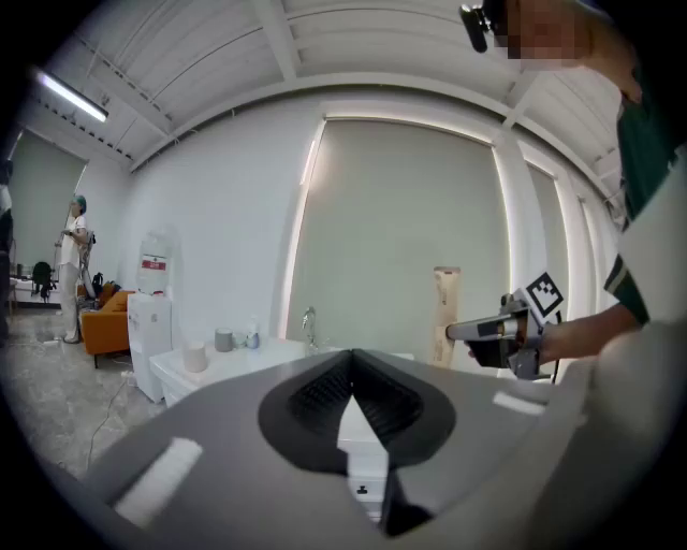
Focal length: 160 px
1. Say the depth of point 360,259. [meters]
Estimated at 0.943 m.
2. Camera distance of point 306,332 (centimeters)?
About 92.4 cm from the camera.
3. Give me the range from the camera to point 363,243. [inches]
Maybe 37.5 in.
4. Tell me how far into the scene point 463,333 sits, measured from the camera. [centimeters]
About 21.1 cm.
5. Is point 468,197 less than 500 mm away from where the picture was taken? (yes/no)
No
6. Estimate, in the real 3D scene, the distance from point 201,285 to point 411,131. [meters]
~1.978 m
